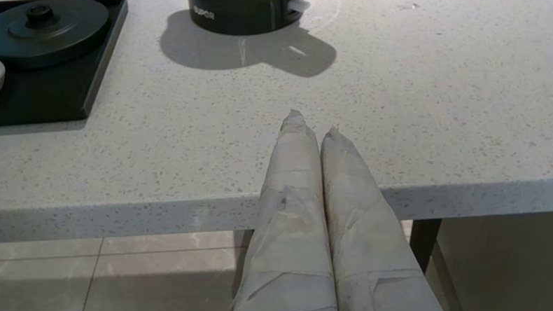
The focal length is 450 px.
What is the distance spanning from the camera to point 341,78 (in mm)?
426

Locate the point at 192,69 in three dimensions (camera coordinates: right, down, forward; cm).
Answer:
(-8.4, -8.4, 44.9)

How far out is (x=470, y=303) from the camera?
1087mm

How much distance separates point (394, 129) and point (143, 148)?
204 mm

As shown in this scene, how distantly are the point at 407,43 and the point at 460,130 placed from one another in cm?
14.5

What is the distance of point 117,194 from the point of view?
32.5 centimetres

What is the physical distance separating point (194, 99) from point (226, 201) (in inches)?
5.25

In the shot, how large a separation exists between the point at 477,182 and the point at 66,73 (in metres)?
0.39

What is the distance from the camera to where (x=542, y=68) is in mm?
424

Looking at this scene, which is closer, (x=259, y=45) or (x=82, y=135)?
(x=82, y=135)

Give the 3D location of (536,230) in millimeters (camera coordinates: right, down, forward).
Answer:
(459, 133, 779)

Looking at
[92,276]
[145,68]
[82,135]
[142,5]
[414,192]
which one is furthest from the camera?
[92,276]

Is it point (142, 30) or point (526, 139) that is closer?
point (526, 139)

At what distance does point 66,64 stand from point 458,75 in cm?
38.8

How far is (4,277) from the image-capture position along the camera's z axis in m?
1.30

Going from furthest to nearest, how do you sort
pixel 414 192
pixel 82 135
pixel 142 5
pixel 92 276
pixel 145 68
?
pixel 92 276
pixel 142 5
pixel 145 68
pixel 82 135
pixel 414 192

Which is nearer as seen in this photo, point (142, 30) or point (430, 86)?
point (430, 86)

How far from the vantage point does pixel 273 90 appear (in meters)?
0.42

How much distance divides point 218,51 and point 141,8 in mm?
155

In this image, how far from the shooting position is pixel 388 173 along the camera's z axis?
0.33 meters

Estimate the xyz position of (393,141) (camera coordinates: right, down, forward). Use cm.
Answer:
(9.2, -1.0, 35.5)

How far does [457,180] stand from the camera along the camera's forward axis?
32.0 centimetres

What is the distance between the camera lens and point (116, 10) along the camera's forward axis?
0.53m
